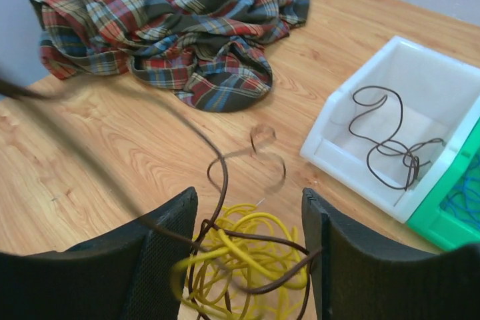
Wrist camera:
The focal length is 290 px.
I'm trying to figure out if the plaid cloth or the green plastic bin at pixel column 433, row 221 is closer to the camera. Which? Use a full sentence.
Of the green plastic bin at pixel column 433, row 221 and the plaid cloth, the one nearer the lens is the green plastic bin.
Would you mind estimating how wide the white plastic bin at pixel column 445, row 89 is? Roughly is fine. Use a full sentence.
The white plastic bin at pixel column 445, row 89 is approximately 0.12 m in width.
